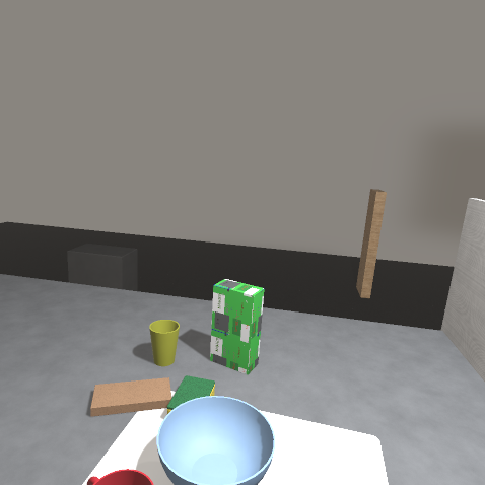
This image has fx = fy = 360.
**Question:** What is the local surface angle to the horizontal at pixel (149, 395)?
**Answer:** 0 deg

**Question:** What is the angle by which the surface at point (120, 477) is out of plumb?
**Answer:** 1 deg

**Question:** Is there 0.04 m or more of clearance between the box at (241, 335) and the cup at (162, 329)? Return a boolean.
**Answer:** True

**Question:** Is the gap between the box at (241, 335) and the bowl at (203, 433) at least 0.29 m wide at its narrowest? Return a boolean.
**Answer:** False

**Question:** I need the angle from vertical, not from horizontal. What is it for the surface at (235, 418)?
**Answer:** 24 deg

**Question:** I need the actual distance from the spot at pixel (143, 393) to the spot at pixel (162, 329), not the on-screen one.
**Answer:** 0.19 m

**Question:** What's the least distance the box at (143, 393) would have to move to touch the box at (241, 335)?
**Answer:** 0.14 m

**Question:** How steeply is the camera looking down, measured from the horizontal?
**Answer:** 14 deg

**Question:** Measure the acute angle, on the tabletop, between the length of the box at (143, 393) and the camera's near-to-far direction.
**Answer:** 74 deg

